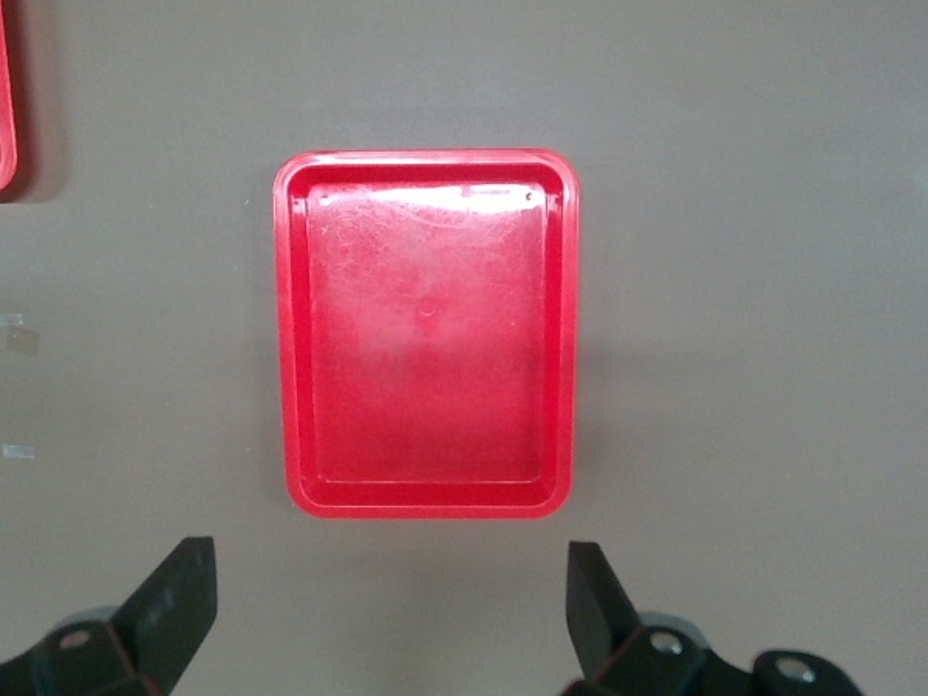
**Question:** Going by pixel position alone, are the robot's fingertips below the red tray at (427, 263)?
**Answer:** Yes.

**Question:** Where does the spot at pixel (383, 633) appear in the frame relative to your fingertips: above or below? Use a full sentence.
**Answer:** The spot at pixel (383, 633) appears below the fingertips in the frame.

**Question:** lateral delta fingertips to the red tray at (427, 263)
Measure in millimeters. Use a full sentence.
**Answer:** For the fingers to line up with the red tray at (427, 263), the hand should shift 6 millimetres right.

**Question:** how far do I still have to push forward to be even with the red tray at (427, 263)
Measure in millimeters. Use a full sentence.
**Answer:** Along the gripper's pointing direction, the red tray at (427, 263) lies ahead of the fingertips by 399 millimetres.

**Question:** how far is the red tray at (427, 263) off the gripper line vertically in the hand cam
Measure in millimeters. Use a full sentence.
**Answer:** Looking through the wrist camera, the vertical separation between the gripper's forward line and the red tray at (427, 263) is 81 millimetres up.

